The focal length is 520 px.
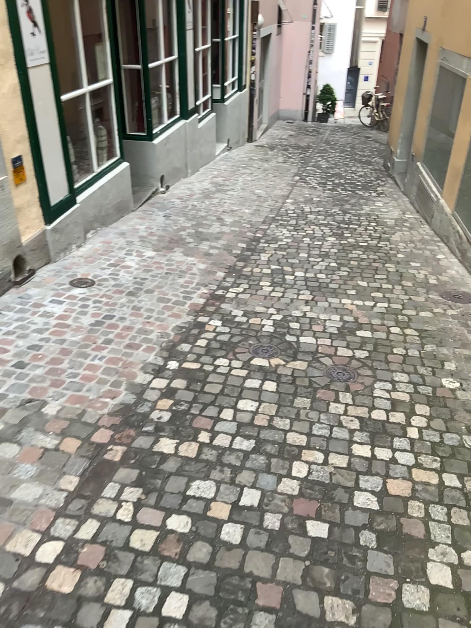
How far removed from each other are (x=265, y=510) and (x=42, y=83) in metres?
3.27

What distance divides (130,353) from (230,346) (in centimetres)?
61

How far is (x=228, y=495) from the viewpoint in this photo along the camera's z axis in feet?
6.93

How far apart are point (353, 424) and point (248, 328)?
1116 millimetres

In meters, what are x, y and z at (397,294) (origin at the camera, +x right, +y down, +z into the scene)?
(1.26, -0.10, 4.04)

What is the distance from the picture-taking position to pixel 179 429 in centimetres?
248

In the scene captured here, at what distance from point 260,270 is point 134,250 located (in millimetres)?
1141

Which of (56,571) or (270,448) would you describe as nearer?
(56,571)

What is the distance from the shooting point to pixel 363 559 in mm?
1846

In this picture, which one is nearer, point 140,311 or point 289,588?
point 289,588

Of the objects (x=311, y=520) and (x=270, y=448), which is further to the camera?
(x=270, y=448)

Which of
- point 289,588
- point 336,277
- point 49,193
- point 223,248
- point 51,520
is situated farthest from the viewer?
point 223,248

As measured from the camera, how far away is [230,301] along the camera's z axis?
3.84 meters

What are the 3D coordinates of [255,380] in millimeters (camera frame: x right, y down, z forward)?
(114, 404, 2889)

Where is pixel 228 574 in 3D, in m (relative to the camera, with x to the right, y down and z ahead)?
(-0.02, 0.91, 1.78)

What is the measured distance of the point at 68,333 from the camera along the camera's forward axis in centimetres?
321

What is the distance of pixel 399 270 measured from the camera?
4.53 metres

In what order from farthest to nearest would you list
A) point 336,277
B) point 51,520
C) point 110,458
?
1. point 336,277
2. point 110,458
3. point 51,520

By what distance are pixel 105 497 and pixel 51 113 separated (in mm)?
2971

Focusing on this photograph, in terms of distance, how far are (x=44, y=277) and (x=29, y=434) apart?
6.06ft

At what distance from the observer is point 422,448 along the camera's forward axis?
240cm

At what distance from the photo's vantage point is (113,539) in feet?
6.18

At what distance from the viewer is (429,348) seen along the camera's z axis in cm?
326
